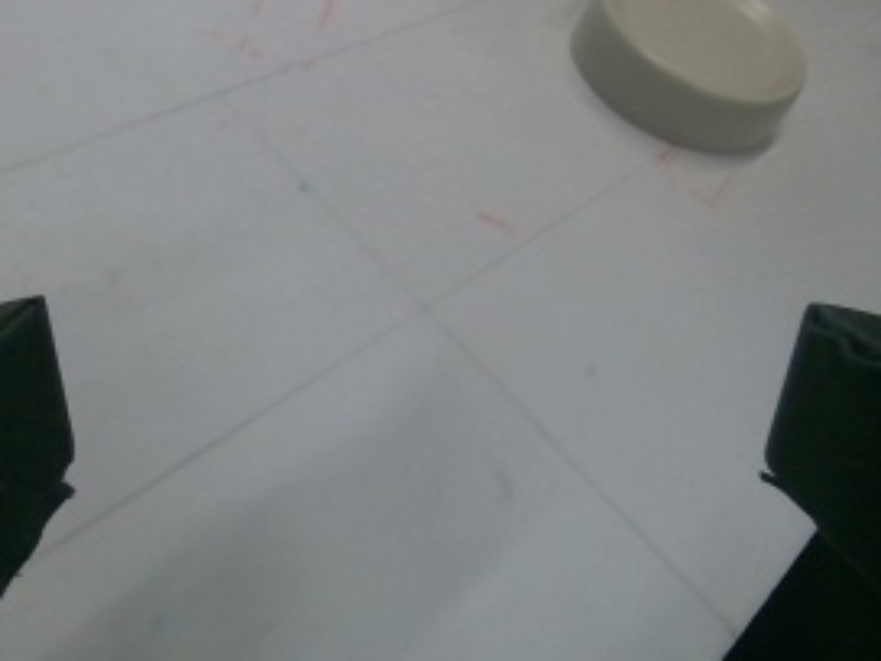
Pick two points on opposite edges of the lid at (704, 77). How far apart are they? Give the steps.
True span ≈ 7.8 cm
Edge pixels: (587, 77), (804, 77)
Apparent span = 804 − 587 = 217 px
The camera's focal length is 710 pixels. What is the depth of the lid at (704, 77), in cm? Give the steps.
Depth = focal length × true span / apparent span = 710 × 7.8 / 217 = 25.5 cm
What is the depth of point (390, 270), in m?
0.189
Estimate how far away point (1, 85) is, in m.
0.193
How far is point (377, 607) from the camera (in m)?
0.144
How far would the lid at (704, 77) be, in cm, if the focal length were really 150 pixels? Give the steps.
Depth = focal length × true span / apparent span = 150 × 7.8 / 217 = 5.4 cm
